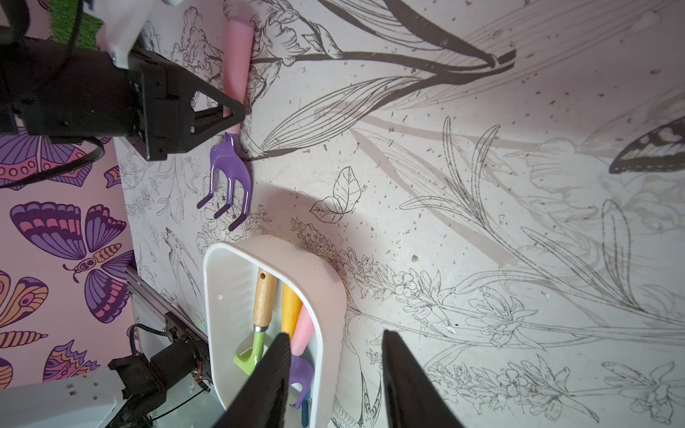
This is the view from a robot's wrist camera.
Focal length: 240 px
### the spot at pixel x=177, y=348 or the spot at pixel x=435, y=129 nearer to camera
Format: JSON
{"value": "spot at pixel x=435, y=129"}

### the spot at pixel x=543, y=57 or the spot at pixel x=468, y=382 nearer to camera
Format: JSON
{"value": "spot at pixel x=543, y=57"}

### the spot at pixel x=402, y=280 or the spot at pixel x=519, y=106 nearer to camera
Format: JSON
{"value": "spot at pixel x=519, y=106"}

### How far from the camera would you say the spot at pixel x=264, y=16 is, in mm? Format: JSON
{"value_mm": 235}

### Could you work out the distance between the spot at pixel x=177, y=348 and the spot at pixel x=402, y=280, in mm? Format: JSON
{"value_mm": 469}

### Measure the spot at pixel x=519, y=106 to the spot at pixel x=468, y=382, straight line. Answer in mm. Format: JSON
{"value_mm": 203}

